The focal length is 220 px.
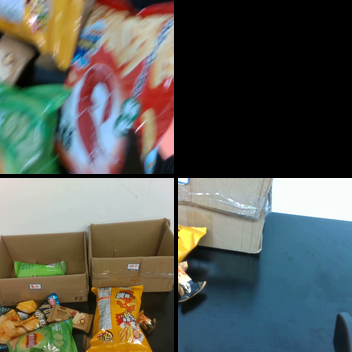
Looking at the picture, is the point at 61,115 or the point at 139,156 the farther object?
the point at 61,115

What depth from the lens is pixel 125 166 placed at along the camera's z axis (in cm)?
7.6

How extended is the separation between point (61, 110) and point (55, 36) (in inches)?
3.35

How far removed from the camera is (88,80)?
0.231m

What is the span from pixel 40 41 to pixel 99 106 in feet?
0.357

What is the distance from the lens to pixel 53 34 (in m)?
0.253

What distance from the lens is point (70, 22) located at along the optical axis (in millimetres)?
245

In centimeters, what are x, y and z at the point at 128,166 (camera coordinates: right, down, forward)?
(1.4, 2.8, 7.6)

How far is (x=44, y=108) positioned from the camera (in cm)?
23.5

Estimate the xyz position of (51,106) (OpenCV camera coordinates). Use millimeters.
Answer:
(-39, 21, 237)

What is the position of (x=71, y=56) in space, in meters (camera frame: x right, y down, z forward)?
(-0.017, -0.035, 0.247)

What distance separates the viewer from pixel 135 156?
0.083 meters

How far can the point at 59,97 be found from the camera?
0.788 ft

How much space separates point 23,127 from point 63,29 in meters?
0.119

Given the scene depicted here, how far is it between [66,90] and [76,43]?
0.054 metres

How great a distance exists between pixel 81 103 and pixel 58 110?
0.033 m

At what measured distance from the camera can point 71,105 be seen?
23.9cm

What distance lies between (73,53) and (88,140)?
9.8 centimetres

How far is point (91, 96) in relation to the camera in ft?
0.739

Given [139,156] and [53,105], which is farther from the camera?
[53,105]
